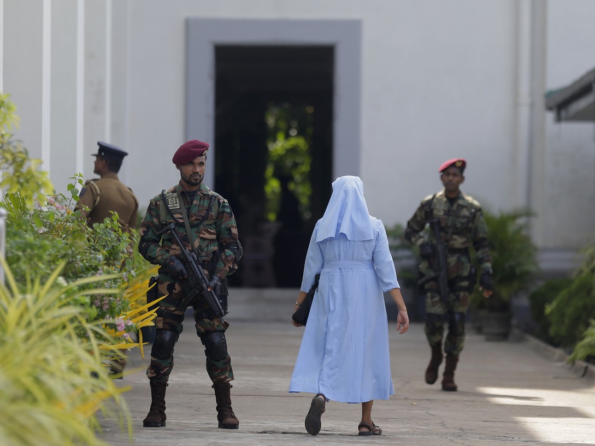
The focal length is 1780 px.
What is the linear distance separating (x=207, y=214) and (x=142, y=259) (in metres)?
2.61

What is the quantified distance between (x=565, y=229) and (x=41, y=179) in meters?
18.7

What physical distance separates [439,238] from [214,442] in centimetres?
660

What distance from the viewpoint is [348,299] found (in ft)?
37.7

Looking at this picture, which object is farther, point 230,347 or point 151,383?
point 230,347

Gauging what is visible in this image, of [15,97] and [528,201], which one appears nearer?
[15,97]

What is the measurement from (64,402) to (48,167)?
35.2ft

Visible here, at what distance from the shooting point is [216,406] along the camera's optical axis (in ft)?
41.2

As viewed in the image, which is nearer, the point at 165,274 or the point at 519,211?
the point at 165,274

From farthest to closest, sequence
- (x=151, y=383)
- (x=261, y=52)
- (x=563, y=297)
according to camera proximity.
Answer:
(x=261, y=52) > (x=563, y=297) > (x=151, y=383)

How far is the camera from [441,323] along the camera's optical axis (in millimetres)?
16005

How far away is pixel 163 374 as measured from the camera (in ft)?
36.7

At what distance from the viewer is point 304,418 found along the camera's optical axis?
12.6 meters

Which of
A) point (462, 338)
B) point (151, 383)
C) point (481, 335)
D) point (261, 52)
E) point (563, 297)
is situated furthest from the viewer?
point (261, 52)

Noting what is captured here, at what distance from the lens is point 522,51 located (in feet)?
87.3

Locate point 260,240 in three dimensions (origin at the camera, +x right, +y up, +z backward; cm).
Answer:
(-72, -34, -3465)

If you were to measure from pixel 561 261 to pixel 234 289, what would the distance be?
5323mm

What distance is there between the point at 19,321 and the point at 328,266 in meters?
4.39

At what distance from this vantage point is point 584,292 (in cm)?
2028

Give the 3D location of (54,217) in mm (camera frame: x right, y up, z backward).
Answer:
(-1568, 35, -11478)

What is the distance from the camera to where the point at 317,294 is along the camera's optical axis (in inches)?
465

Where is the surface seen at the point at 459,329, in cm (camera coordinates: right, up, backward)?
(145, -96, -1599)

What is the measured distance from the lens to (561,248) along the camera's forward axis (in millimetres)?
26204
